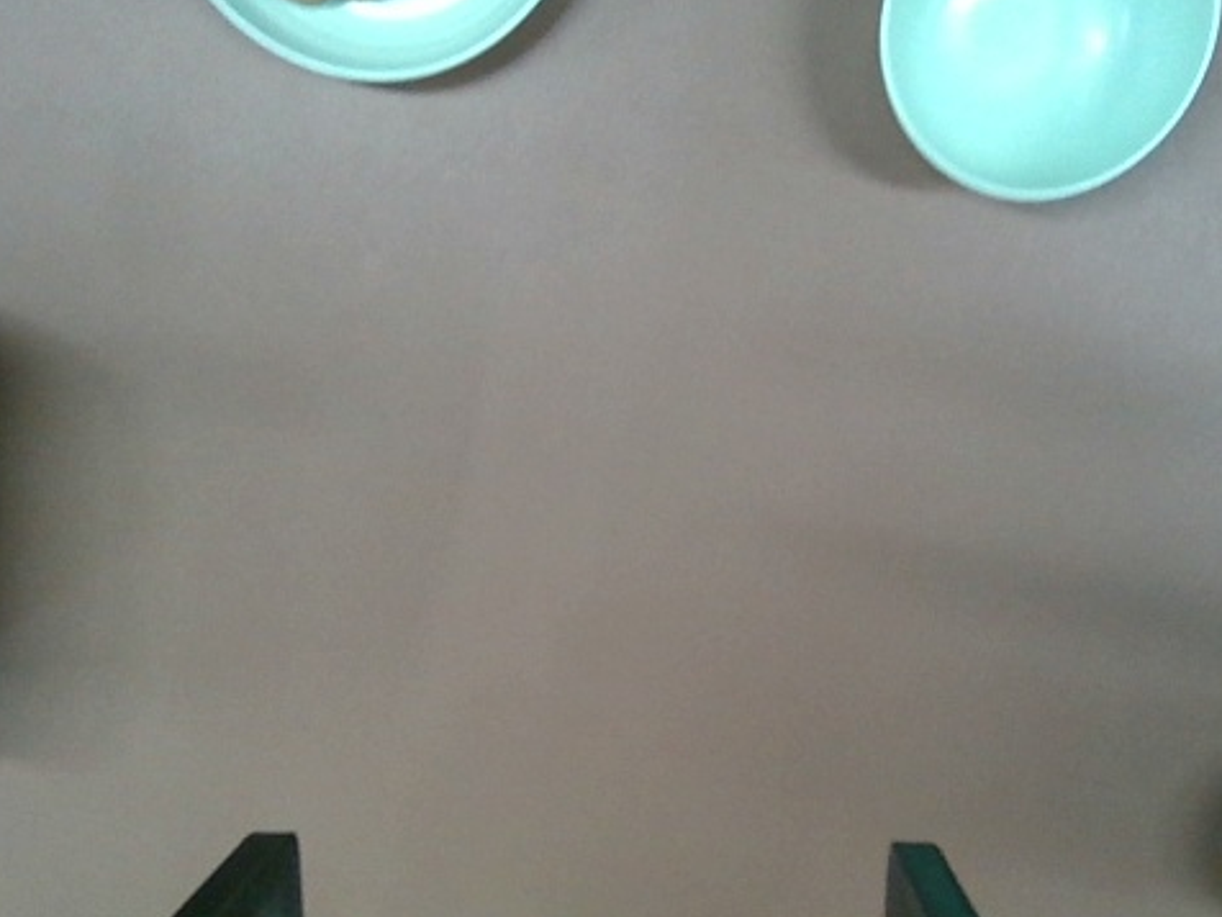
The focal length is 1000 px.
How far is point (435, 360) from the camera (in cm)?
51.4
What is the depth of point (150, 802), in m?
0.61
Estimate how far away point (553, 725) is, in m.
0.58
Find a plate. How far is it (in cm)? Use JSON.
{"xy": [412, 32], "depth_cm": 45.8}
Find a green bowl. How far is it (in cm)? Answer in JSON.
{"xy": [1051, 19], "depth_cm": 44.1}
